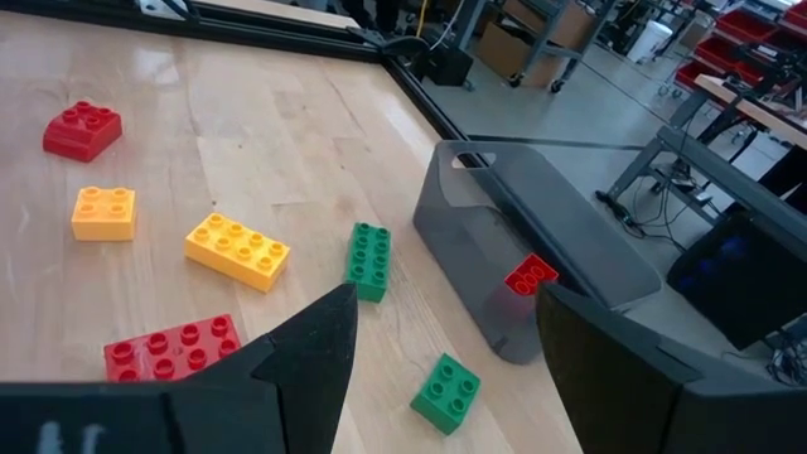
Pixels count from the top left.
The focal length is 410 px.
If the next step is grabbing the yellow brick at x=225, y=246, which way, right or left in the camera image, should the gripper head? -> Left.
Which direction, right or left, is a sideways-moving arm going if it passes over the green studded plastic brick at x=444, y=399 before the yellow brick at x=225, y=246? -> Left.
Does a push to the left in the image carry the red block at x=169, y=353 away from or toward the green studded plastic brick at x=444, y=399? -> Away from.
If each half of the frame held a separate inventory, which half's inventory, right or left, would contain the red block at x=169, y=353? -> Left.
